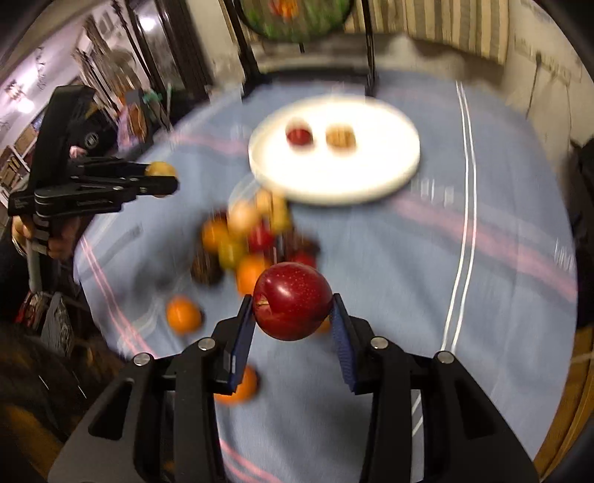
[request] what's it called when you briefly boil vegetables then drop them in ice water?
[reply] Blanching
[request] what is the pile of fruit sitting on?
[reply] It's on a table covered with a blue cloth that has pink and white stripes.
[request] How far is the white round plate at pixel x=385, y=185 from where the picture was taken?
[reply] The white round plate at pixel x=385, y=185 is at a depth of 0.235 m.
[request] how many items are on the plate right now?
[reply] Two items
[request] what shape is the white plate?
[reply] The plate is round.
[request] What's the camera's distance to the surface at x=325, y=375?
[reply] By my estimate, the surface at x=325, y=375 is 0.175 m from the camera.
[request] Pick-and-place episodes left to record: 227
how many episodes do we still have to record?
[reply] There are 227 episodes left to record.
